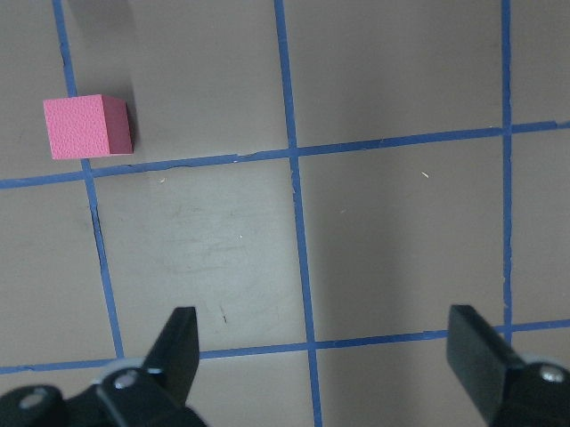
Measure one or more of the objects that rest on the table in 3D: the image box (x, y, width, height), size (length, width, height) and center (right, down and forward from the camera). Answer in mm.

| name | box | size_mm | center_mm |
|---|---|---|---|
| pink foam block | [44, 94, 89, 65] | [64, 59, 60] | [-203, -91, 445] |

